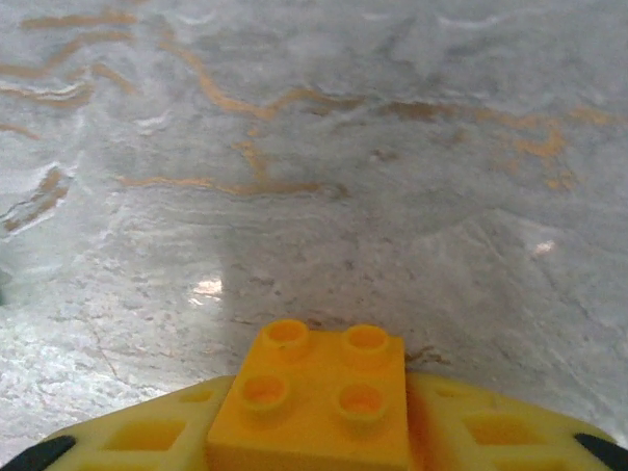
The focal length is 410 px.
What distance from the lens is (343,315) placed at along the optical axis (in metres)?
0.087

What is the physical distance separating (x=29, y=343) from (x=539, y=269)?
0.411 feet

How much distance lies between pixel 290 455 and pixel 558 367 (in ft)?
0.190

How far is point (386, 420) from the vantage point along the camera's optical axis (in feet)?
0.218

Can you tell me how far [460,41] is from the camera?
64 millimetres

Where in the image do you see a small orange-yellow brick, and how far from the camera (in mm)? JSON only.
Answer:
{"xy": [318, 406], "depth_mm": 70}

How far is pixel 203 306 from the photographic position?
0.093 meters

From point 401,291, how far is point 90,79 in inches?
2.88

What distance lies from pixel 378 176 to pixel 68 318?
0.085 m

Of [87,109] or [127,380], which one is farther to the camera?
[127,380]

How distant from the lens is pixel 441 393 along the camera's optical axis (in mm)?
79

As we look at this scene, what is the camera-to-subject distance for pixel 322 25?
6.7 centimetres

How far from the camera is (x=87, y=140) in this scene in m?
0.082

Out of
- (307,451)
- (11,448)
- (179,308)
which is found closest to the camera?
(307,451)

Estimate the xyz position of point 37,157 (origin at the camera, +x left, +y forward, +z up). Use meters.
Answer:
(0.058, 0.086, 0.017)

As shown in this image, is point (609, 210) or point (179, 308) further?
point (179, 308)

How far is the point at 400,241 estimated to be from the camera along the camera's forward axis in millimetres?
78

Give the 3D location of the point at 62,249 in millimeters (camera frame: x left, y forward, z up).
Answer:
(58, 94, -3)
